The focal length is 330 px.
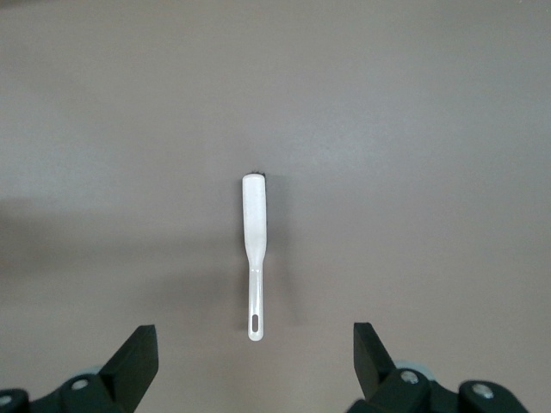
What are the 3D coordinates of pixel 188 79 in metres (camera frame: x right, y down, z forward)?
(-0.161, -0.231, 0.596)

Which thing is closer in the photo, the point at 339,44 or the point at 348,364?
the point at 339,44

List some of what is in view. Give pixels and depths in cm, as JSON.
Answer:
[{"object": "brush", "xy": [255, 232], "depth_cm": 57.8}]

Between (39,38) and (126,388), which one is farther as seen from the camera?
(39,38)

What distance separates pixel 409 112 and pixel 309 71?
0.191 meters

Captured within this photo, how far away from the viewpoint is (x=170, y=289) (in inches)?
24.92

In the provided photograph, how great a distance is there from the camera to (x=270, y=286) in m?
0.627

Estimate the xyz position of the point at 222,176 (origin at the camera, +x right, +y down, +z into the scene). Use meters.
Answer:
(-0.101, -0.057, 0.613)

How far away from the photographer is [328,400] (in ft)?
2.101

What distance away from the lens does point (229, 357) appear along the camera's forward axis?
0.640m

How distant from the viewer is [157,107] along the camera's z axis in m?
0.602

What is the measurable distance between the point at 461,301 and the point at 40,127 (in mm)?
846

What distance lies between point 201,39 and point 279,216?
346 mm

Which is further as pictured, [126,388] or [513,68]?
[513,68]

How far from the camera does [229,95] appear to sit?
596 millimetres

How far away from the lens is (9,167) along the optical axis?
62.1 cm

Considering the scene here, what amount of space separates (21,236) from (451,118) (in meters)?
0.830

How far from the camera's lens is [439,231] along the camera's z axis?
23.88 inches
